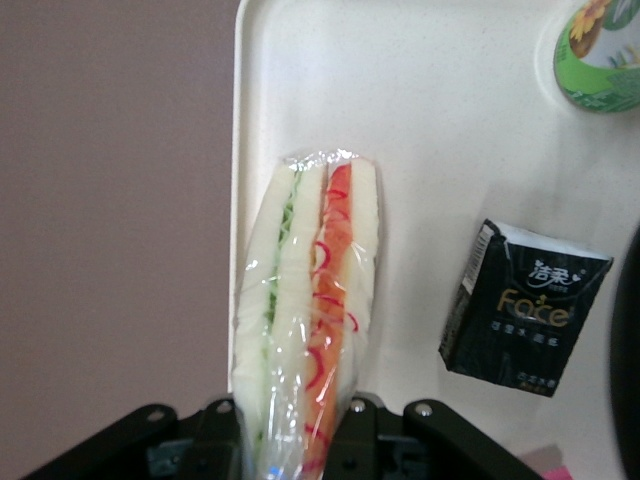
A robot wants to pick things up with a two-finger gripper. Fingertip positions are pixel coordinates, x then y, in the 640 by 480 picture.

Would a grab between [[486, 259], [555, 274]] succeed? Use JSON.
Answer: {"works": false, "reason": "too_narrow"}

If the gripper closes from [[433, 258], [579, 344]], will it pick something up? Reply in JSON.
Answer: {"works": true}

